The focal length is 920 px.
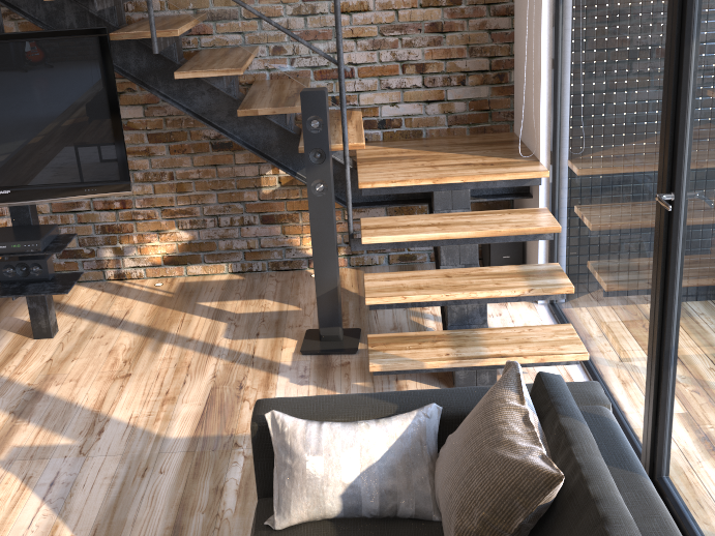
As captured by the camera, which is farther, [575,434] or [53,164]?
[53,164]

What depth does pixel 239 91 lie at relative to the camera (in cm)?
462

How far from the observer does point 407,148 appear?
4.87 meters

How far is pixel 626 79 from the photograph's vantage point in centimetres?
322

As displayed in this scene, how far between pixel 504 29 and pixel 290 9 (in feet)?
4.81

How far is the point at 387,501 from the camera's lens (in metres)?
2.36

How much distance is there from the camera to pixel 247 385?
4.00 m

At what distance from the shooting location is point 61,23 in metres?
4.40

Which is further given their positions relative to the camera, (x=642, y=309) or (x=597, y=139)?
(x=597, y=139)

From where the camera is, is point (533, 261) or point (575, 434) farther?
point (533, 261)

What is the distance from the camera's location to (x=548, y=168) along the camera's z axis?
4.45 m

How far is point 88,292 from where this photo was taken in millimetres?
5202

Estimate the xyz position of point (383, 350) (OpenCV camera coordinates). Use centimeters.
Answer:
(11, 34, 383)

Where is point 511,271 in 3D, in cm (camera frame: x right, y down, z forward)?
(68, 2, 410)

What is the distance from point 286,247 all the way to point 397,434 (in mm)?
2998

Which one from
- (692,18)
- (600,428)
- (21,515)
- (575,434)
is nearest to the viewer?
(575,434)

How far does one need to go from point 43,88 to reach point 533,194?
240 cm

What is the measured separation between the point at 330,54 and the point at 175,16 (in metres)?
1.21

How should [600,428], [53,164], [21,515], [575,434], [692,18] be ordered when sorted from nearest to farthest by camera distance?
1. [575,434]
2. [600,428]
3. [692,18]
4. [21,515]
5. [53,164]

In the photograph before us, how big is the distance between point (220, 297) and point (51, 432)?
150cm

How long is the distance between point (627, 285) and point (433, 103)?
2027mm

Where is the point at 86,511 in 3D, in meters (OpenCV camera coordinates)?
(-0.94, 0.84, 3.15)

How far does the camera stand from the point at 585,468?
2032mm
